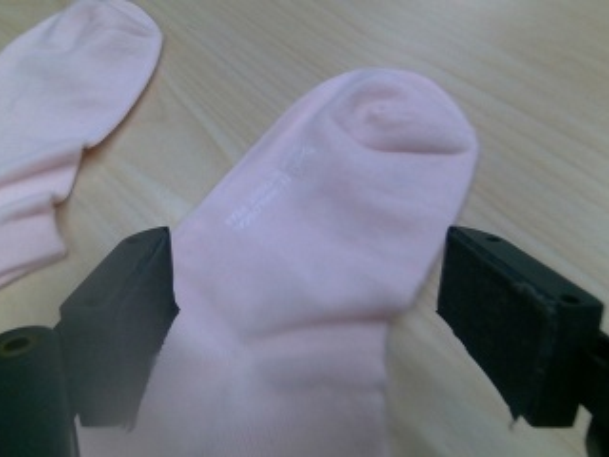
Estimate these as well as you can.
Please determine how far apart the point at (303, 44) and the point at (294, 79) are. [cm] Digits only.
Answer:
2.5
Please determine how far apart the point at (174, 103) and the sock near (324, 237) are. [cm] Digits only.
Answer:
9.3
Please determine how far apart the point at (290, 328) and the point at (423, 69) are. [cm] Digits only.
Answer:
13.7
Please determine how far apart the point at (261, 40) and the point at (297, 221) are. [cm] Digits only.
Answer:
10.6
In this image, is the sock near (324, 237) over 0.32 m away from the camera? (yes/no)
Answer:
no
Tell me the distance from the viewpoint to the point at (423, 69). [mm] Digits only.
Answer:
196
